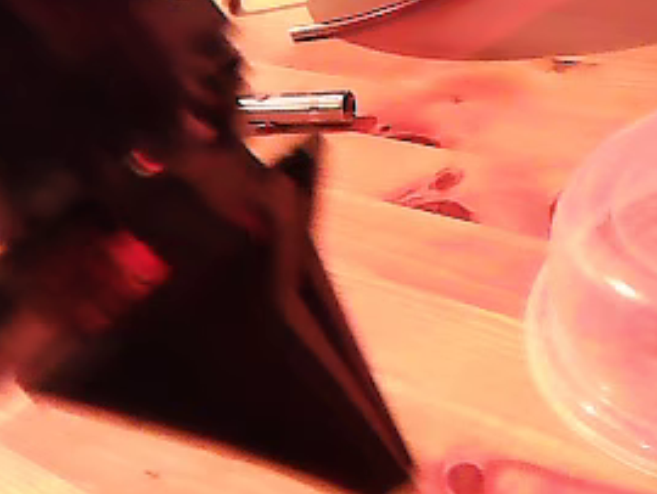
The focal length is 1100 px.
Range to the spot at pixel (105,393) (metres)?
The spot at pixel (105,393) sits about 0.226 m away.
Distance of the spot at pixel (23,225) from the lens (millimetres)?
Looks like 212 mm.
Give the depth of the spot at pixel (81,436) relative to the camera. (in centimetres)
Depth: 43.0 cm.
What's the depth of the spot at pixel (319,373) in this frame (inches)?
Close to 9.2 in.
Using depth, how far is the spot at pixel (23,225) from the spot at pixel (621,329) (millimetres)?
Close to 208 mm.
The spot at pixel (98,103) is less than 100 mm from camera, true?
No
